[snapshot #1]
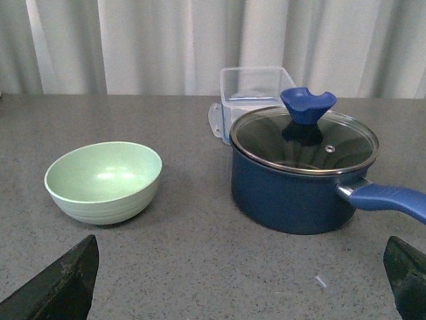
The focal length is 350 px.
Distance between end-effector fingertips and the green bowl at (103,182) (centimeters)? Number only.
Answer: 39.0
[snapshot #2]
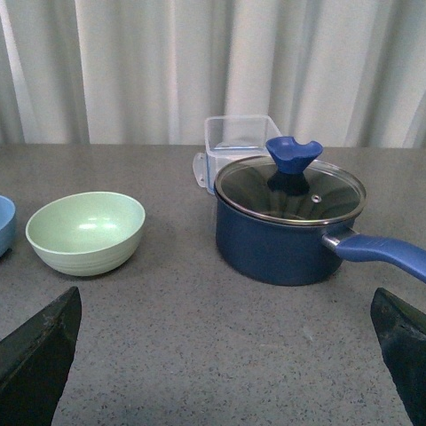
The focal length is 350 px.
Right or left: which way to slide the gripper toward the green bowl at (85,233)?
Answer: left
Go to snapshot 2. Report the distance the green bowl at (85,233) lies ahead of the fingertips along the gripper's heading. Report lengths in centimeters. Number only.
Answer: 31.3
